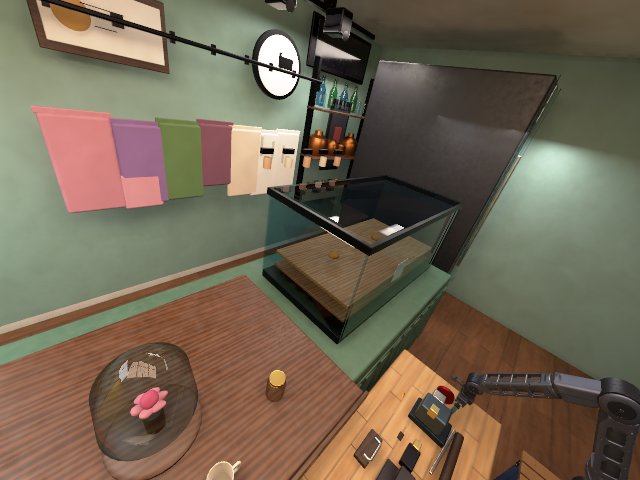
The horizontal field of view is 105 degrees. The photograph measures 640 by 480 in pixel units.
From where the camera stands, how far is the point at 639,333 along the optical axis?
2.696 metres

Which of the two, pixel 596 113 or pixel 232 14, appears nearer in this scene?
pixel 232 14

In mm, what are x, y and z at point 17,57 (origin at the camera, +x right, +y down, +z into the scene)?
(-1930, -1164, 1572)

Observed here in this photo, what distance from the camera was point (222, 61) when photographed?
2383mm

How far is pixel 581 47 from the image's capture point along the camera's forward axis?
7.680ft

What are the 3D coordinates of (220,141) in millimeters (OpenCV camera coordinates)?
(-927, -918, 2296)

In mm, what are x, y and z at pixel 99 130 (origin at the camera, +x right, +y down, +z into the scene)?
(-1507, -748, 1684)

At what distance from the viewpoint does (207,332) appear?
4.700 feet

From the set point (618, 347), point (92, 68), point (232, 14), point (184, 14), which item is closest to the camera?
point (92, 68)

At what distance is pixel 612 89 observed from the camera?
7.994 feet

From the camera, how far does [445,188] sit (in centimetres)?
285.7

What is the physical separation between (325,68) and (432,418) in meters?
3.576

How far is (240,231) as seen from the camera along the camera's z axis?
3508 millimetres

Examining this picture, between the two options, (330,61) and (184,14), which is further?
(330,61)

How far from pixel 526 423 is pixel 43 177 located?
15.479 feet

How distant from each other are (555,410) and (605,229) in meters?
2.003

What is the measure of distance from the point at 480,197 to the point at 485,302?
74.29 inches

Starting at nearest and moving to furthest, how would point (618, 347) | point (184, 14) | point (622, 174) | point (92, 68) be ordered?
point (92, 68) < point (184, 14) < point (622, 174) < point (618, 347)

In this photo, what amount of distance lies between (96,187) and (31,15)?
99.6 cm

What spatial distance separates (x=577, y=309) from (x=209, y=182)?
4477 millimetres

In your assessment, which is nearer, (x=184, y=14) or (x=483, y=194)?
(x=184, y=14)

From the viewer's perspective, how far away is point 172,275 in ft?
10.064

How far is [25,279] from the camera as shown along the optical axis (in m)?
2.099
